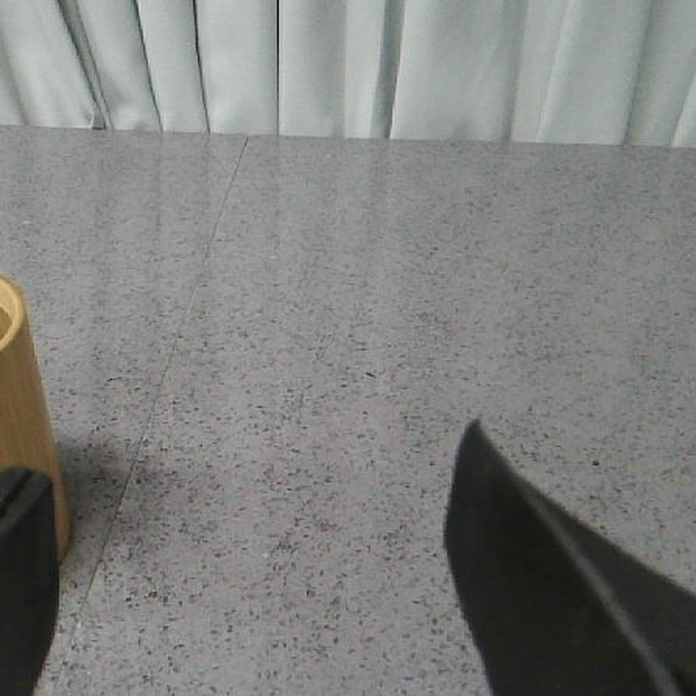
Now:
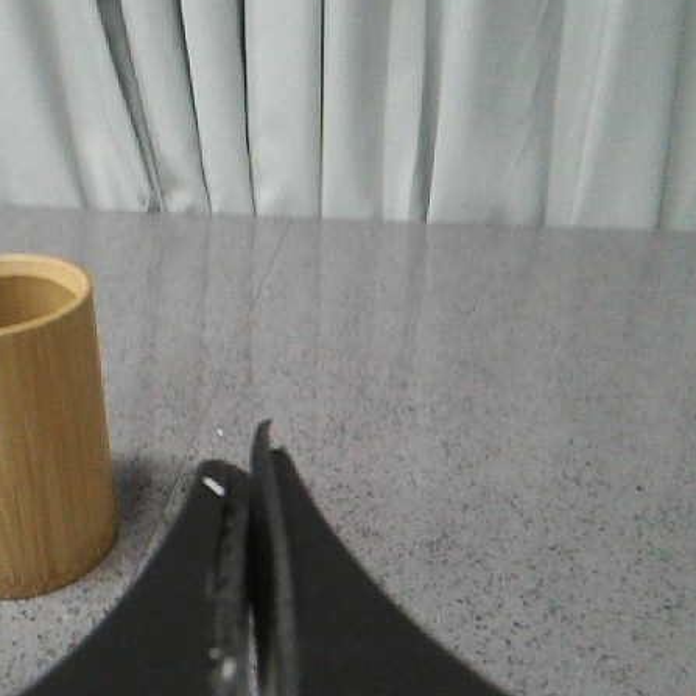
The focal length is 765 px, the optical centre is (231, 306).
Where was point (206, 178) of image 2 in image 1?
[155, 93]
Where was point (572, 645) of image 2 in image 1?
hidden
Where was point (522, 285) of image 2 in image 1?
[485, 218]
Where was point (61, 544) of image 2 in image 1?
hidden
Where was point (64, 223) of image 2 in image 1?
[3, 147]
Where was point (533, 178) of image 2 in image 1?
[500, 91]
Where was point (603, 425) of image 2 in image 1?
[562, 389]
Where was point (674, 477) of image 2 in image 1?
[630, 448]
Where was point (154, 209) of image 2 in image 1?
[100, 129]
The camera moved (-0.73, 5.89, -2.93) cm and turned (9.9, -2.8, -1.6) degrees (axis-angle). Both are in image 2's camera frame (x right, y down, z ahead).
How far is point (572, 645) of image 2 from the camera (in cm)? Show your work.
In image 1: hidden, so can't triangulate
Depth by eye ≈ 30.8 cm
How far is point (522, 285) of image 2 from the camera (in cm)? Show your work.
In image 1: (485, 218)
Lens distortion: small
Without the rotation = (485, 218) rotated by (-9.9, 2.8, 1.6) degrees = (527, 358)
Shift in y = 358 - 285 = 73 px
Pixels from centre = 358 - 306 = 52 px
Depth = (focal length * move down - pixels from centre * move ahead) / shift = (765 * 5.89 - 52 * (-2.93)) / 73 = (4505.85 - (-152.36)) / 73 = 4658.21 / 73 = 63.8 cm
